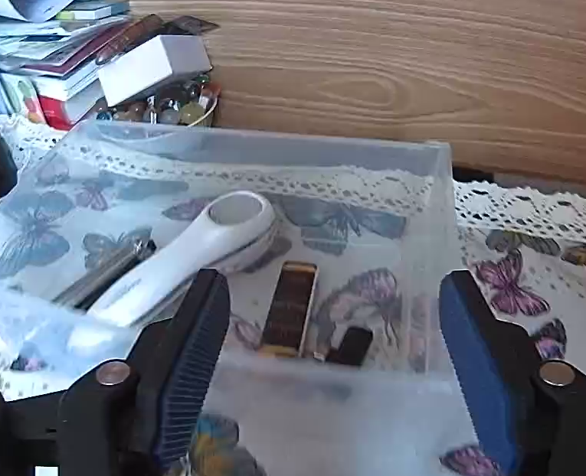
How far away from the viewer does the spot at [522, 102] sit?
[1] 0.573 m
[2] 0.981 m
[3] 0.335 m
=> [3]
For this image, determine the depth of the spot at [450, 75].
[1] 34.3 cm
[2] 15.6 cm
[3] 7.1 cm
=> [1]
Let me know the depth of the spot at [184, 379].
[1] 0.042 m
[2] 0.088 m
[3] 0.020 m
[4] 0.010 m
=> [2]
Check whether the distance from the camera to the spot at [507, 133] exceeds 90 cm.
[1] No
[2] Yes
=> [1]
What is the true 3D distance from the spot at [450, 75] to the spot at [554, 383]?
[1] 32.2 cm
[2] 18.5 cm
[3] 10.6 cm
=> [1]
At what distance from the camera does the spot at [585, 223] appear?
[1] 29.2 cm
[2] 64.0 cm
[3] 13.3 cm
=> [1]
